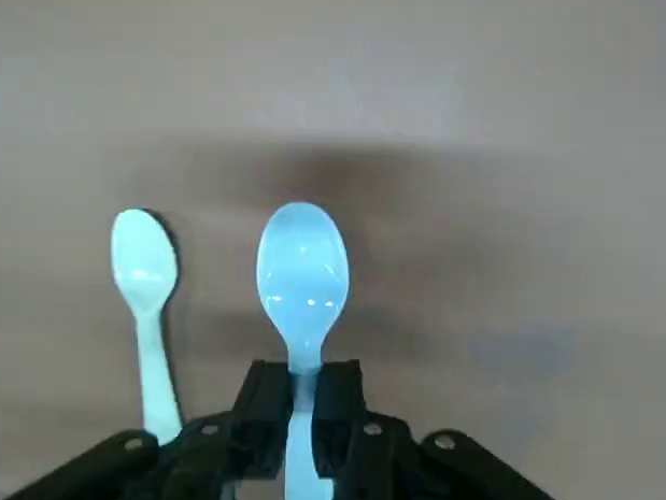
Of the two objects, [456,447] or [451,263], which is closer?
[456,447]

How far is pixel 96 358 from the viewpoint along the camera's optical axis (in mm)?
229

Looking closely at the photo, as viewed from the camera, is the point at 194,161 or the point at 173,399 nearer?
the point at 194,161

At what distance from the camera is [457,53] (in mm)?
183

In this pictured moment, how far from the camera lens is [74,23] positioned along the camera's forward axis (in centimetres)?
18.8

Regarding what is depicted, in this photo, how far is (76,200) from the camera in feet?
0.683

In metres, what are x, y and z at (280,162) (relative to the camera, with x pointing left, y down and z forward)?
(0.025, -0.041, 0.198)

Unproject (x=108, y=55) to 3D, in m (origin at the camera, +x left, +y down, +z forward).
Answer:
(0.104, -0.090, 0.191)

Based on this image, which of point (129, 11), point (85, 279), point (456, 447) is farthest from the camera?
point (85, 279)

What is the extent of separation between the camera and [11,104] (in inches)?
7.82

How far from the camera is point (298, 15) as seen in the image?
182 millimetres

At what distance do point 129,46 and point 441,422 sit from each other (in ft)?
0.804

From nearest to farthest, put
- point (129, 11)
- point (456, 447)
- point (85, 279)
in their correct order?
point (456, 447)
point (129, 11)
point (85, 279)

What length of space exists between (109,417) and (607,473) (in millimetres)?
284

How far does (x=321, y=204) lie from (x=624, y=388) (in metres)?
0.186

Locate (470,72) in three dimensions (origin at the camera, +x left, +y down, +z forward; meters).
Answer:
(-0.061, -0.079, 0.184)

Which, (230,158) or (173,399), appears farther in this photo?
(173,399)

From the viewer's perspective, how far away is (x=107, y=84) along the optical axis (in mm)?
194

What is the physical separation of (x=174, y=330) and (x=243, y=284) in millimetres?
48

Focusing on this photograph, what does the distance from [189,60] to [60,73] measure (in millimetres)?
63

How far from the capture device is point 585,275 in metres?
0.204

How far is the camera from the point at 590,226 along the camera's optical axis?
7.79 inches

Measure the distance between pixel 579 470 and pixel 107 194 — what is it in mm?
293
